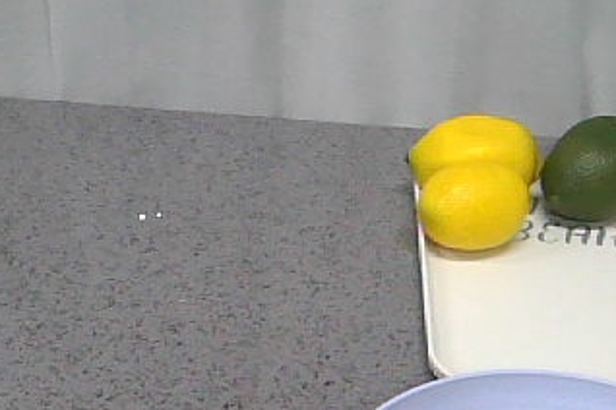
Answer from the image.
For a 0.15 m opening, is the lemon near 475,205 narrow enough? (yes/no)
yes
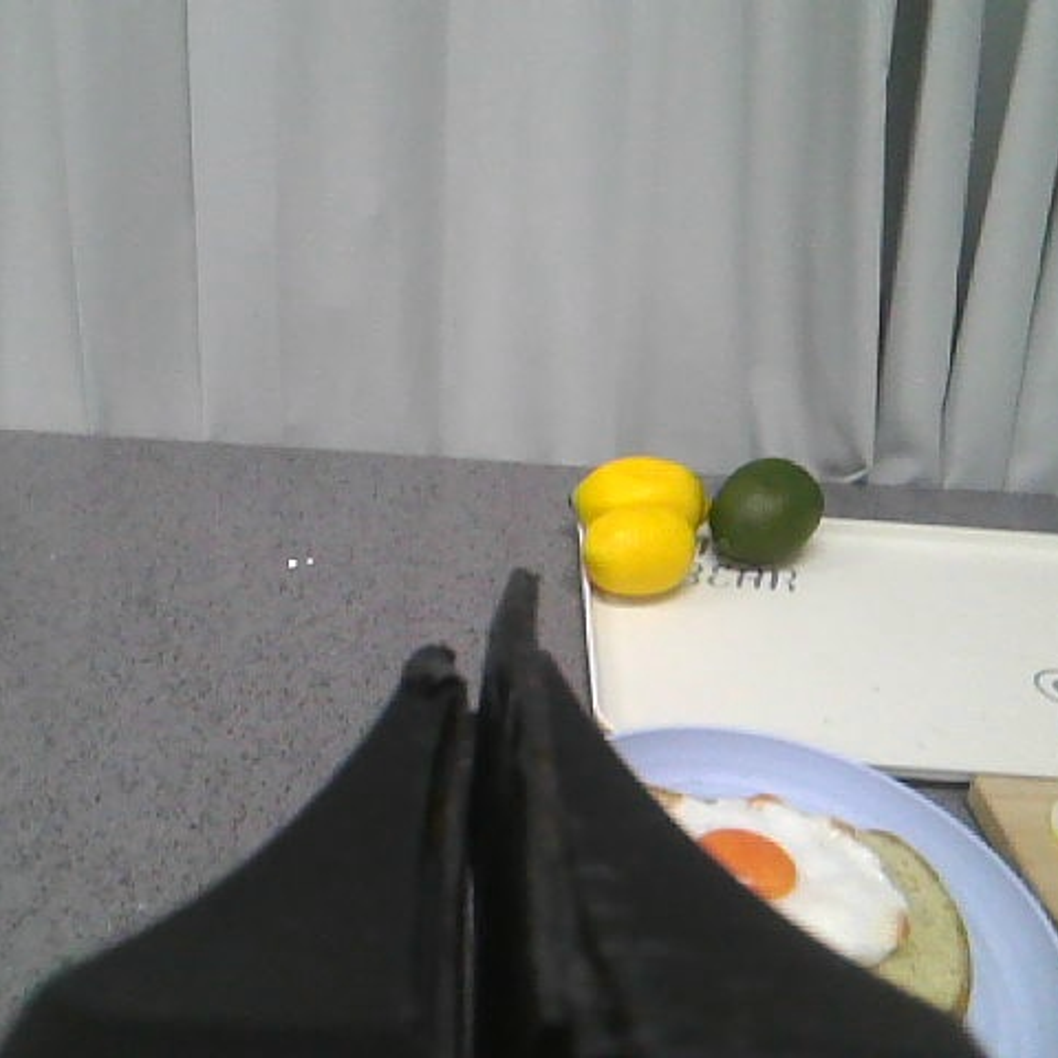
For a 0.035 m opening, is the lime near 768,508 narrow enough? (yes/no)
no
